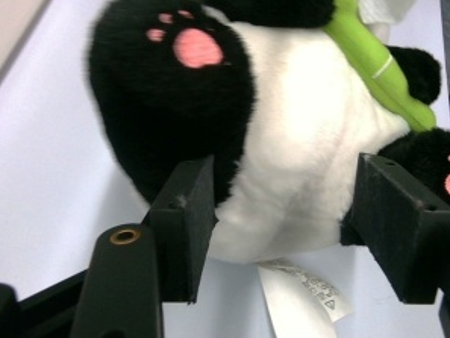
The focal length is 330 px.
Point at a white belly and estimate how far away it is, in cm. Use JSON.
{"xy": [291, 126], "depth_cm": 11.4}
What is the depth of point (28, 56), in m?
0.244
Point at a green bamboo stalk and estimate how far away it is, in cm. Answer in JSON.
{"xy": [375, 58], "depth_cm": 13.2}
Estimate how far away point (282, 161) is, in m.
0.114
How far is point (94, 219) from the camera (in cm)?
20.6
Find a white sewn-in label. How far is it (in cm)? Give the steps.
Position in the image: (306, 293)
Edge pixels: (265, 298), (344, 298)
Size in the image = 344 − 265 = 79 px
Physical size ≈ 4.8 cm
Depth = focal length × physical size / size in the image = 330 × 4.8 / 79 = 20.1 cm
